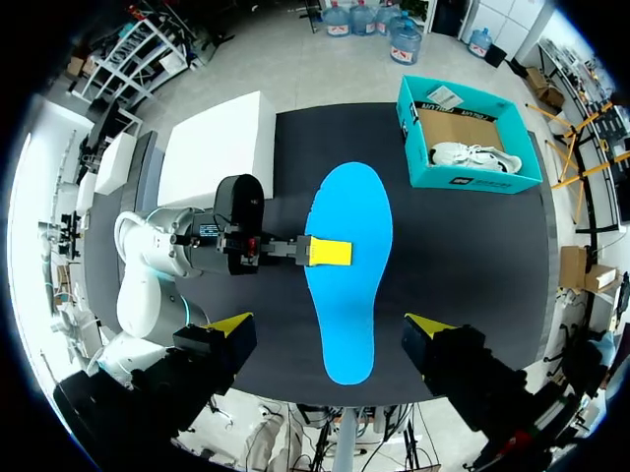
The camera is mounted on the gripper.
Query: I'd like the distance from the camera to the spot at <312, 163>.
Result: 57 centimeters
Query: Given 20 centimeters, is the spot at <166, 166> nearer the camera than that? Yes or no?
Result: No
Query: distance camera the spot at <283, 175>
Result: 58 centimeters
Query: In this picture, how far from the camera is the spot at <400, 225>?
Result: 53 centimeters
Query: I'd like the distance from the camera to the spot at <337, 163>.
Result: 56 centimeters
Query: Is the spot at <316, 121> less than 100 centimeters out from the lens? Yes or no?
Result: Yes
